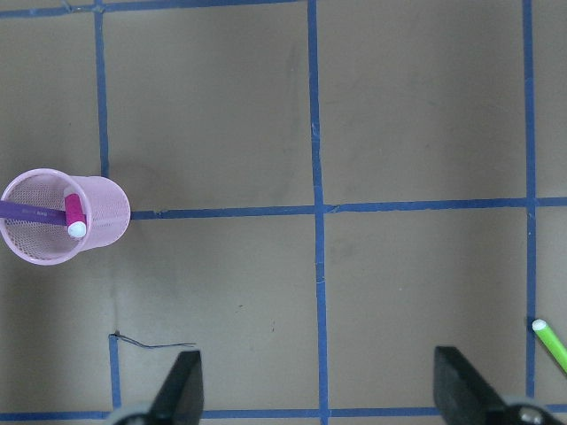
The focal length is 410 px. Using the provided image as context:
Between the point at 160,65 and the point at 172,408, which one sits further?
the point at 160,65

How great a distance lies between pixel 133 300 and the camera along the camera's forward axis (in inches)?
19.17

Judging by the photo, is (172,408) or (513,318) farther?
(513,318)

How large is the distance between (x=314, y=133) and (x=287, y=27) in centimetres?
12.2

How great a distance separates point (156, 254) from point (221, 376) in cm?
16.4

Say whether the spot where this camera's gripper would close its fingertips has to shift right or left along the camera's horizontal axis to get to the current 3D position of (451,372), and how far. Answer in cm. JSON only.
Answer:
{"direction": "right", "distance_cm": 4.1}

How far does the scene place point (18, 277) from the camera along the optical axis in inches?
19.30

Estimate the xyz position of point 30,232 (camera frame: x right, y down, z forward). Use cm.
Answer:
(-25.9, 2.0, 41.7)

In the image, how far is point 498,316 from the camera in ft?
1.554

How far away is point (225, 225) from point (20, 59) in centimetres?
30.7

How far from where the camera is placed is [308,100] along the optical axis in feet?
1.537

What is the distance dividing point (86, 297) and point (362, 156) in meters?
0.365

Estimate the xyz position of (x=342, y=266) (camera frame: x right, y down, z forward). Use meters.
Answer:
(0.066, 0.063, 0.477)

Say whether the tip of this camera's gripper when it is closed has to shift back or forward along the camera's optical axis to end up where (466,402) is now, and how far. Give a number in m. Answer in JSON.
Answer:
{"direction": "back", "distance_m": 0.040}

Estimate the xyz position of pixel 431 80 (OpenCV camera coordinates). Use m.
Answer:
(0.164, -0.149, 0.463)

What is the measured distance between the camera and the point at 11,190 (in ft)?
1.251

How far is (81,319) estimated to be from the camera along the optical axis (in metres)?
0.490

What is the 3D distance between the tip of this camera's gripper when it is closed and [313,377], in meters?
0.352

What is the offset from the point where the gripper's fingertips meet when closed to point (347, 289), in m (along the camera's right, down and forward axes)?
(0.061, 0.032, 0.318)

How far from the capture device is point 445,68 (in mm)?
462

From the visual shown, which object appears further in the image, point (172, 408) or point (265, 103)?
point (265, 103)

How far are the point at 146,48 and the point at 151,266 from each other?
25.1 centimetres

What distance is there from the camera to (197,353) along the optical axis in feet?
0.478

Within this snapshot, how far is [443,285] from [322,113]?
0.241 m

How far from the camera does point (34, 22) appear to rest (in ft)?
1.555
